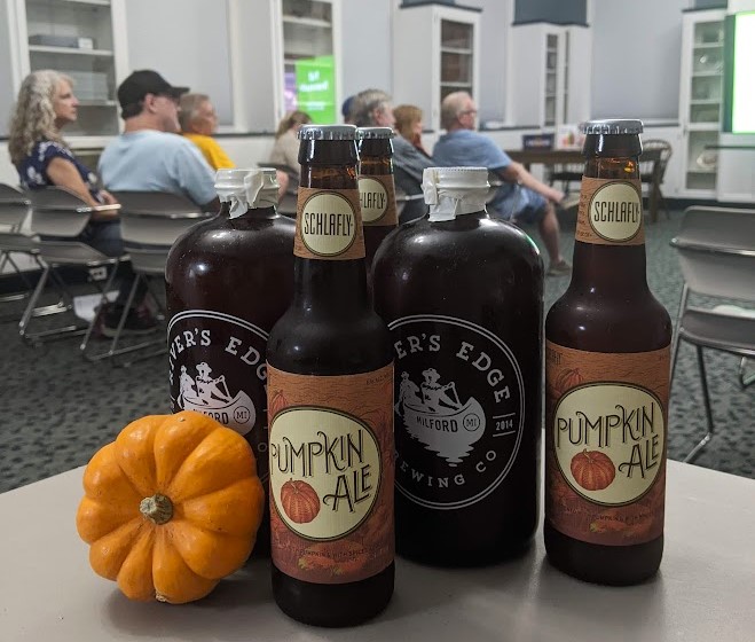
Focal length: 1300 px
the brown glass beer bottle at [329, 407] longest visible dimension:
266 mm.
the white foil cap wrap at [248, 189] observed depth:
778 mm.
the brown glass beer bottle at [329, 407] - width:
65 mm.
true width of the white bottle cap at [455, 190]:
37 mm.
